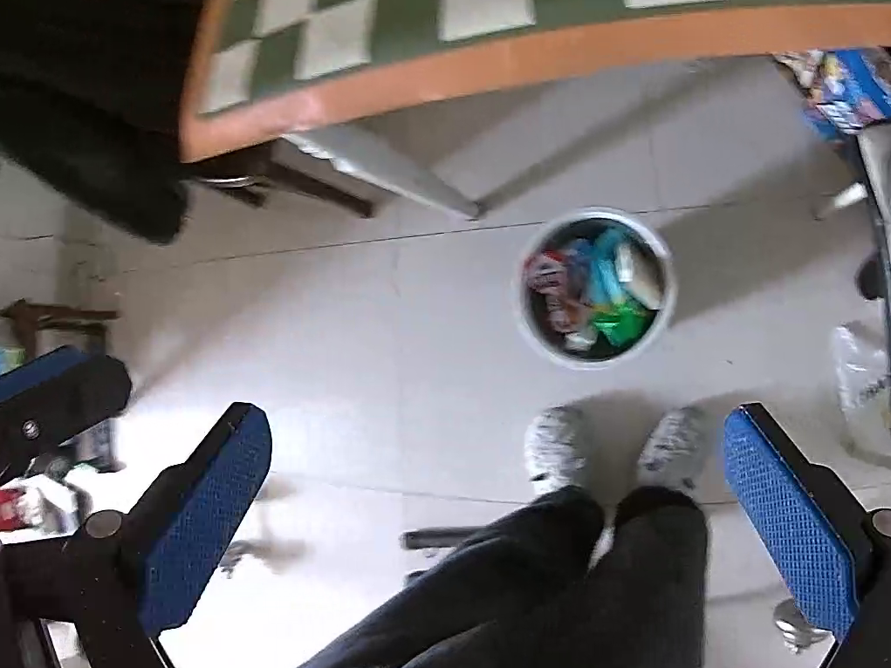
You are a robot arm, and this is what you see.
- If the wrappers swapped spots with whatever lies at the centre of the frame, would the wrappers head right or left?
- Left.
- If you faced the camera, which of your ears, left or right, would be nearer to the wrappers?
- Left.
